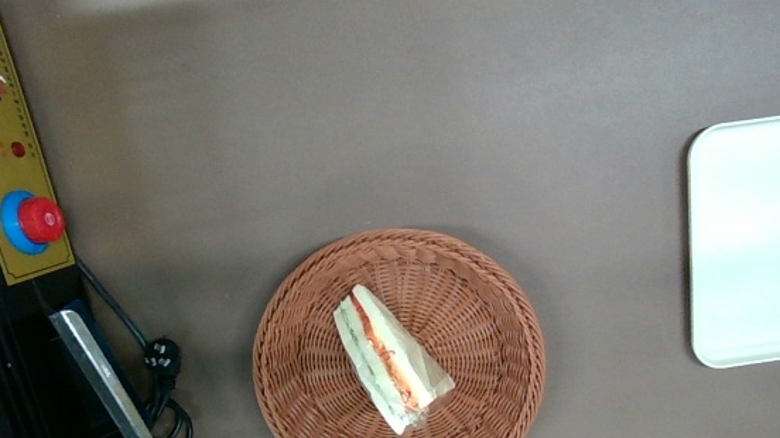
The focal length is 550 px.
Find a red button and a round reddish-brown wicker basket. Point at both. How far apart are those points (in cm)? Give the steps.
Red button: pixel (45, 221), depth: about 48.6 cm
Round reddish-brown wicker basket: pixel (307, 413), depth: about 59.0 cm
Gap across the image: about 28.8 cm
Depth gap = 59.0 - 48.6 = 10.4 cm
Straight-line distance = sqrt(gap across the image^2 + depth gap^2) = sqrt(28.8^2 + 10.4^2) = 30.6 cm
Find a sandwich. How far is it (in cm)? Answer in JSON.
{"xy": [389, 362], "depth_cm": 50.1}
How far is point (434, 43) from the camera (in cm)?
52.9
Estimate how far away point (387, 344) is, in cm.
51.0
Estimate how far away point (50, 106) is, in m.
0.530
